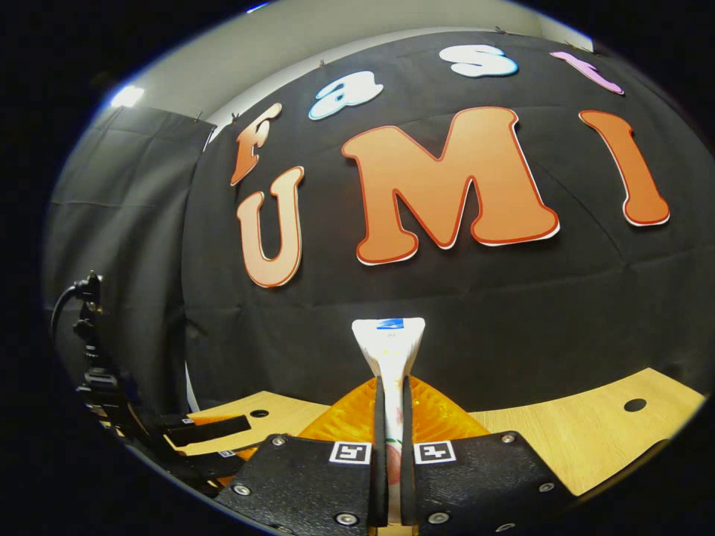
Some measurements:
Estimate depth: the toothpaste tube near (389, 346). (in cm)
14.4
Is the spot at (306, 339) more than 100 cm from where the picture was taken? Yes or no?
no
Is it the spot at (438, 356) or the spot at (232, 240) that's farther from the camera?
spot at (232, 240)
ok so the spot at (229, 298) and the spot at (445, 263), which one is further away from the camera in this shot
spot at (229, 298)
How far is the toothpaste tube near (389, 346) from the spot at (349, 423) in cm?
6.9
